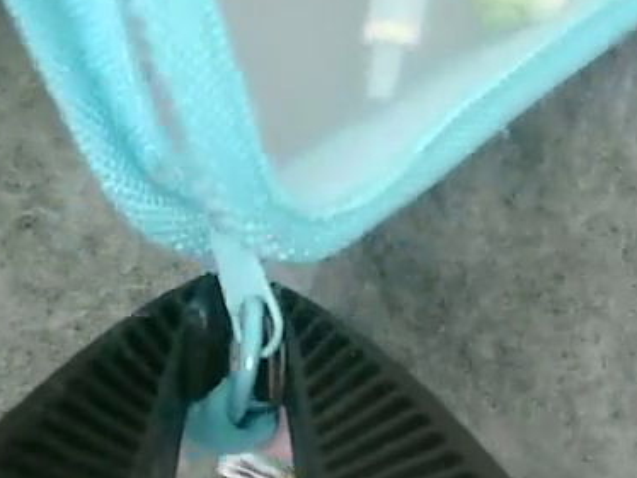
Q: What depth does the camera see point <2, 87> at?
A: It's roughly 18.0 centimetres from the lens.
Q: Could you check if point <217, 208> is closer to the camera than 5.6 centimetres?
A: Nope.
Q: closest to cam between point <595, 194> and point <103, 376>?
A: Point <103, 376> is closest.
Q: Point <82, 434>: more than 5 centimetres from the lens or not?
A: Yep.
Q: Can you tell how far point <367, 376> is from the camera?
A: Approximately 11.0 centimetres.
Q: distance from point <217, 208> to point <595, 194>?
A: roughly 13.9 centimetres
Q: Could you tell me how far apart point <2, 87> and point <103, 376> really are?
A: About 10.4 centimetres.
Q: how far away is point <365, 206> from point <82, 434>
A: Roughly 6.7 centimetres.
